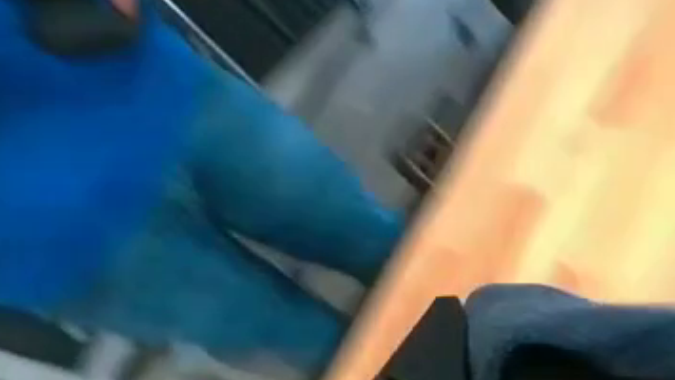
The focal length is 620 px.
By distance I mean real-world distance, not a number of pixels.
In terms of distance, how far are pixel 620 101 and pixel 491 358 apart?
18.12 inches

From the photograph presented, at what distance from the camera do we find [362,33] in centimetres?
266.1

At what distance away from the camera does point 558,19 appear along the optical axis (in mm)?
581

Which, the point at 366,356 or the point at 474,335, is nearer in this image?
the point at 474,335

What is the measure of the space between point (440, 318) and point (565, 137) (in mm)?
442

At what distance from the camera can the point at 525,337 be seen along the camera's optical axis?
8.2 centimetres

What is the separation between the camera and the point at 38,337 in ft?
4.013

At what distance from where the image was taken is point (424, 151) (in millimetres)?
523

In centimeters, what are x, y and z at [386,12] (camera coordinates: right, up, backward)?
(21.9, 75.4, -263.9)

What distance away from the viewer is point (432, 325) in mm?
89

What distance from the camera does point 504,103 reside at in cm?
55.7

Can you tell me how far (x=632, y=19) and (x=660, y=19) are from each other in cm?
2.6

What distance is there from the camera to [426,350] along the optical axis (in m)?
0.079

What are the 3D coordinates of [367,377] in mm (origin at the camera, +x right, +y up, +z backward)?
(25, -146, -475)

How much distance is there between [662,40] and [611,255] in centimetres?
20.6

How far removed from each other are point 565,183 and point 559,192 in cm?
1.0

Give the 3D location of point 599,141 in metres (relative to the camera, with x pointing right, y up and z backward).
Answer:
(0.210, 0.039, -0.470)

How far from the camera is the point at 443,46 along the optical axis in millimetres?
2266

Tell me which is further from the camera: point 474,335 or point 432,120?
point 432,120

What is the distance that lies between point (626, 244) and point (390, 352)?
0.641 ft
